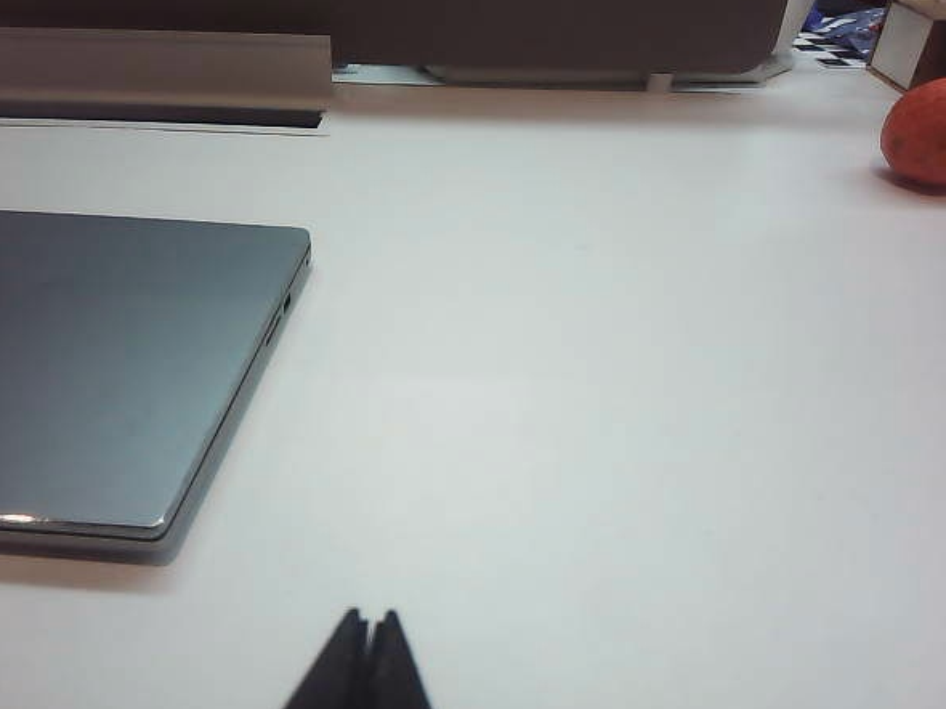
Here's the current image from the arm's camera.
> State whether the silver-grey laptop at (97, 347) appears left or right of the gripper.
Left, that's it.
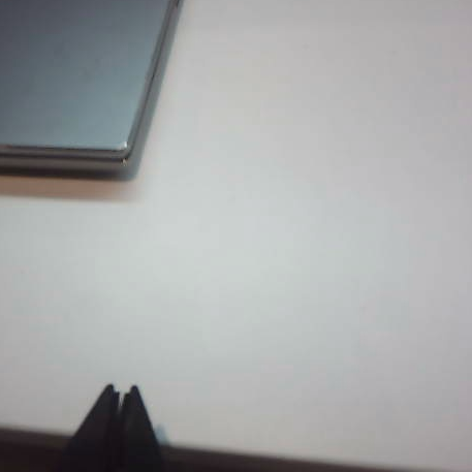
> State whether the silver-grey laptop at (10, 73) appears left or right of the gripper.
Left, that's it.
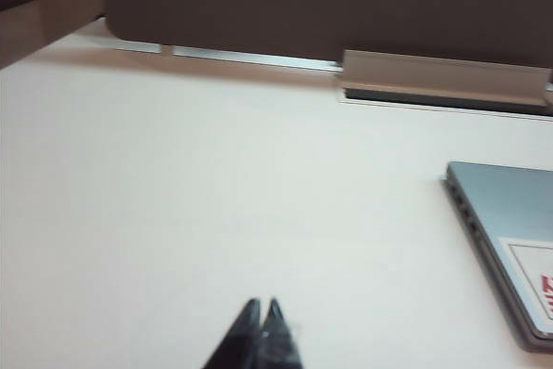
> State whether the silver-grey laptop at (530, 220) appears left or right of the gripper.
Right, that's it.
